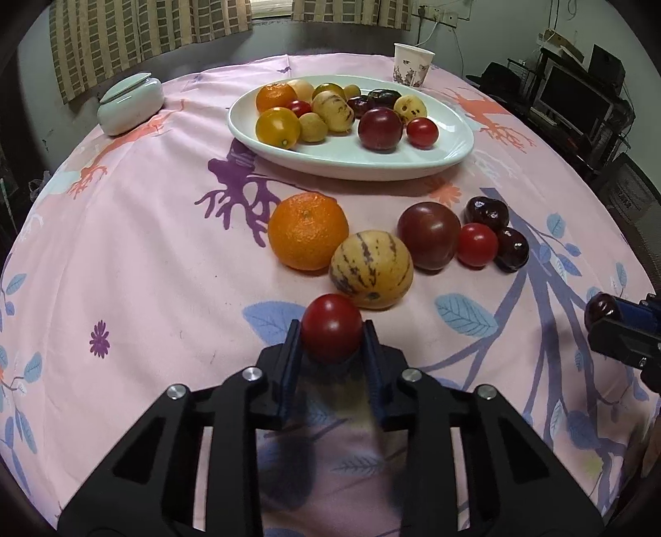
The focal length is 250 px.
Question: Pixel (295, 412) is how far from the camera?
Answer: Around 10.2 centimeters.

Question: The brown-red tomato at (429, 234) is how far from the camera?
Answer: Around 13.1 centimeters.

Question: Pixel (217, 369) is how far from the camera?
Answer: Around 11.1 centimeters.

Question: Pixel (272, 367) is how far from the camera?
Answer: Around 8.7 centimeters.

